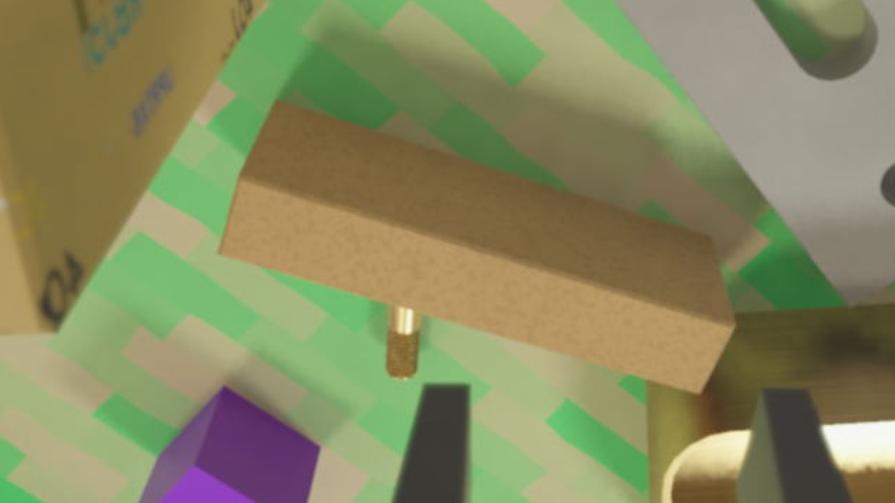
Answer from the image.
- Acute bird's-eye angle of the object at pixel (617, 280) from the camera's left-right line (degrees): 18
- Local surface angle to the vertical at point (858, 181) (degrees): 90
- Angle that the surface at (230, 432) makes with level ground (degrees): 90
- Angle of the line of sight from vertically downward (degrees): 31
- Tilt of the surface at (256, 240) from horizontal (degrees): 0
